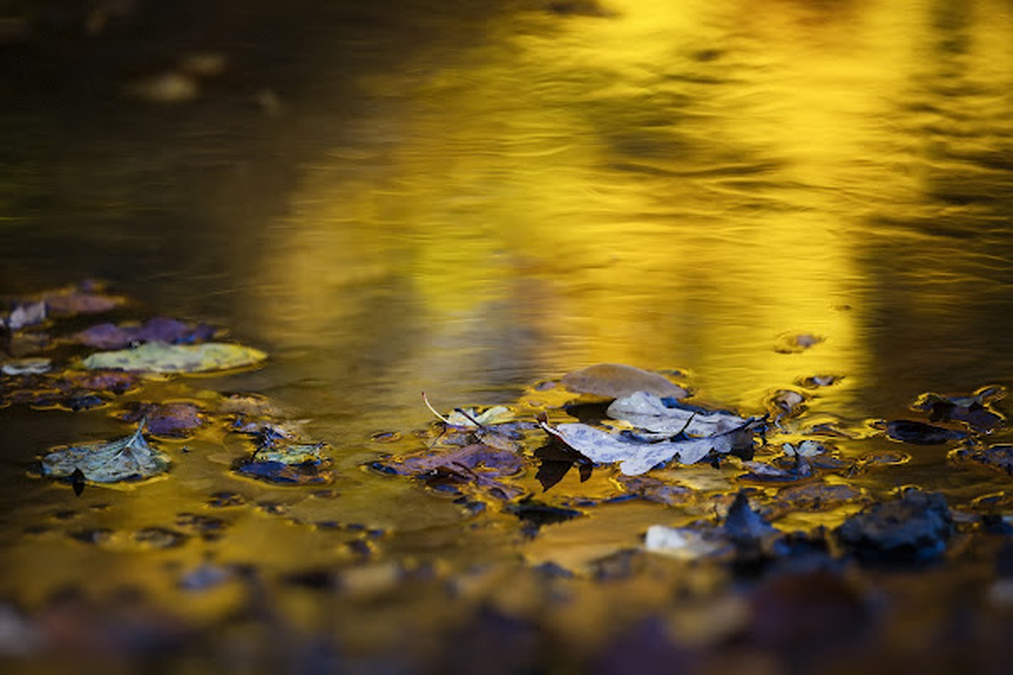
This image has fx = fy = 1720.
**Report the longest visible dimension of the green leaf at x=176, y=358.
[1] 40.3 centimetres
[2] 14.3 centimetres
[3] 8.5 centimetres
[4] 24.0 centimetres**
3

